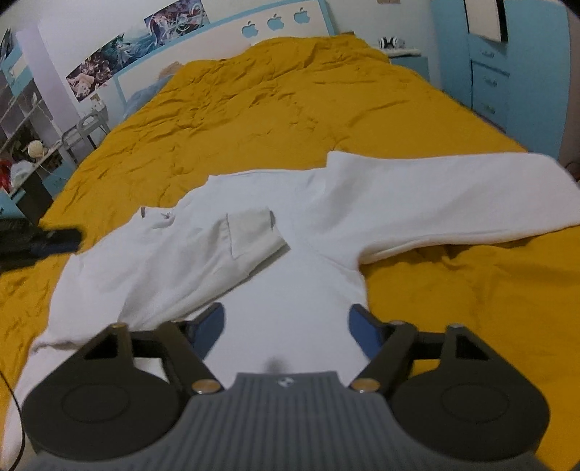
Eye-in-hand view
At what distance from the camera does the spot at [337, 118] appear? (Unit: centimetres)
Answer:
51.2
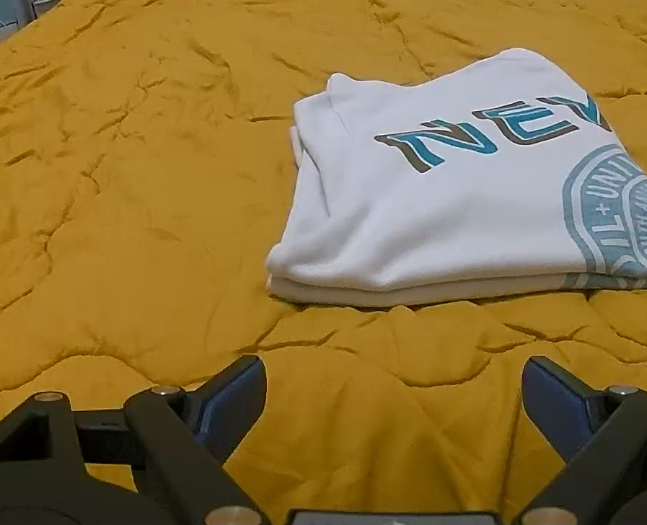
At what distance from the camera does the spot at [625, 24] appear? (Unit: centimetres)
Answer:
66.1
